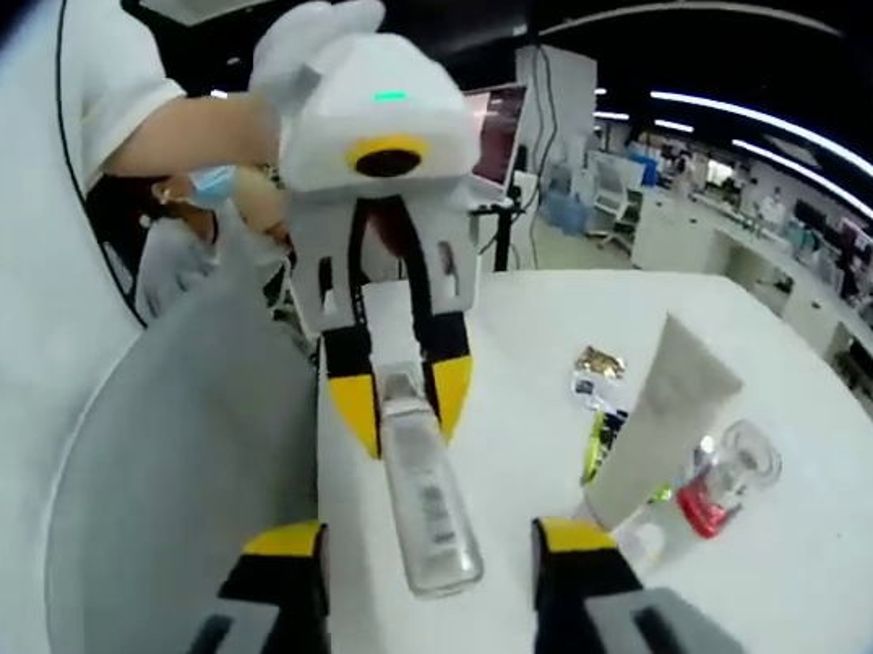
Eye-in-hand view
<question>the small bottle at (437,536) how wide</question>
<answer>26 mm.</answer>
